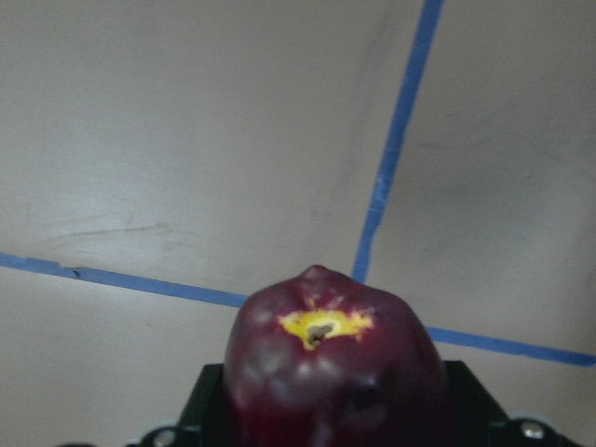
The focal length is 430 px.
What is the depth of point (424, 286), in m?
0.277
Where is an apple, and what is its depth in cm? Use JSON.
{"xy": [333, 365], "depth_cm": 13.6}
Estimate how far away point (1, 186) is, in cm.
26.0
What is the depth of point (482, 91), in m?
0.237
